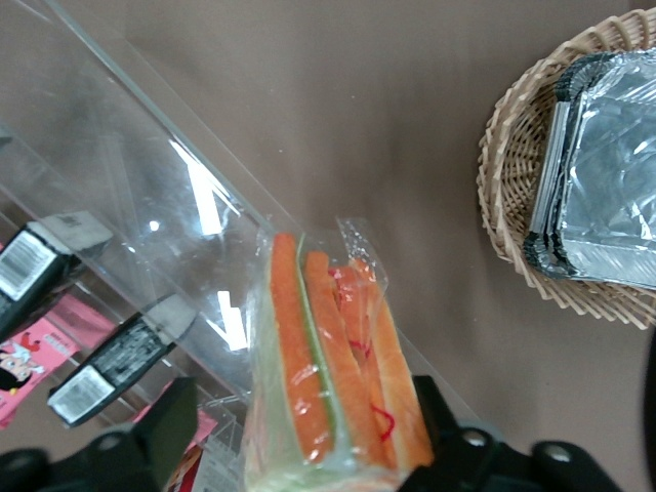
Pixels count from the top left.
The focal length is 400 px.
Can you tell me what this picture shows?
A black gripper is near a plastic-wrapped package of orange and pale green stick-shaped items, with a clear bin of small packages on the left and a wicker basket holding silvery packets on the right.
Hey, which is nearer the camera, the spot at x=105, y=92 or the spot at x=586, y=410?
the spot at x=105, y=92
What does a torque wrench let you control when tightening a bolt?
How much turning force is applied.
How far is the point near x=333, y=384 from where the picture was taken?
13.1 centimeters
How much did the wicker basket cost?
The photo can't tell me its price.
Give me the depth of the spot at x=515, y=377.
40.1 centimeters
